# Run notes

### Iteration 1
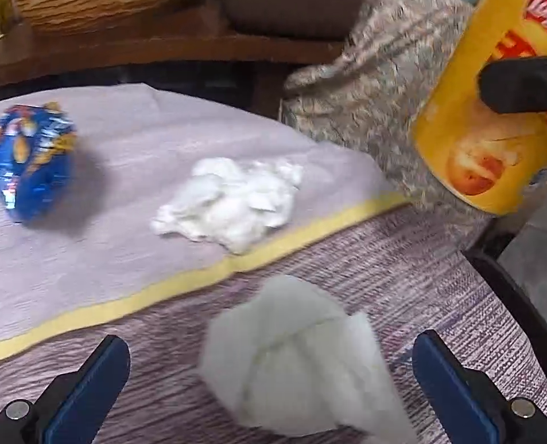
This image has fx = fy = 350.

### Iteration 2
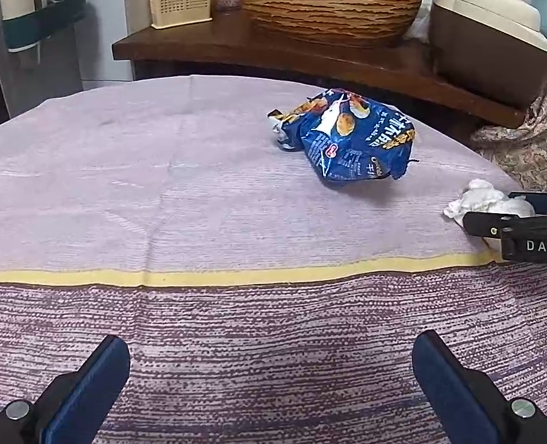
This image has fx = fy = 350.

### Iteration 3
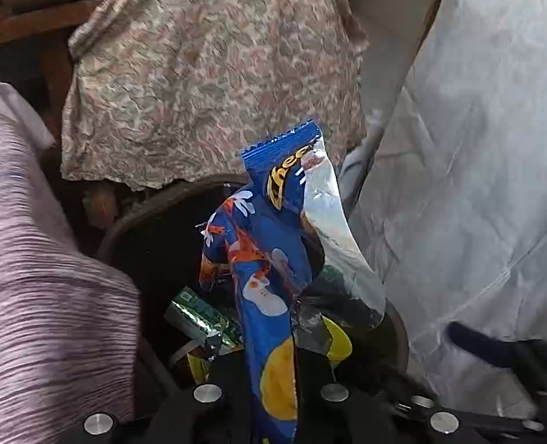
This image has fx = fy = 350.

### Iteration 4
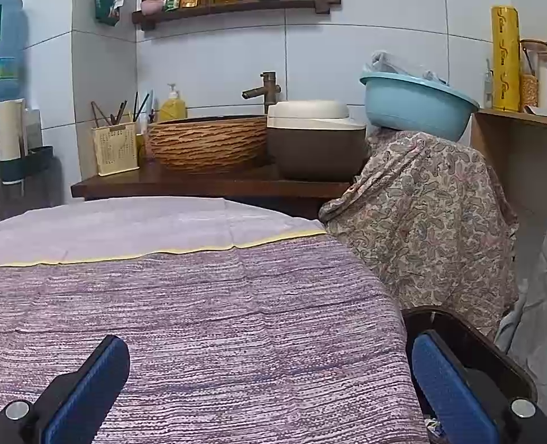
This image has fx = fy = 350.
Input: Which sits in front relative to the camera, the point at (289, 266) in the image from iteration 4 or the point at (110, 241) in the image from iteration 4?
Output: The point at (289, 266) in the image from iteration 4
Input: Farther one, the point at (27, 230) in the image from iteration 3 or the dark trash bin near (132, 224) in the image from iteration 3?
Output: The dark trash bin near (132, 224) in the image from iteration 3
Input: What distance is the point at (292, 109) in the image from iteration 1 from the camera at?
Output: About 22.6 in
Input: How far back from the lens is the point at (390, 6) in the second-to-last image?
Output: About 30.8 in
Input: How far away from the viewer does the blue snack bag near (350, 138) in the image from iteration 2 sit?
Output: About 9.9 in
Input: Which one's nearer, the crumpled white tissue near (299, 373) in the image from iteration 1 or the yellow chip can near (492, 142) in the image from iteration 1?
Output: The yellow chip can
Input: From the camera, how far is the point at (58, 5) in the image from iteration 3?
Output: About 15.2 in
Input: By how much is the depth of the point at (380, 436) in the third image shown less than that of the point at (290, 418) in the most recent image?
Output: 5.9 in
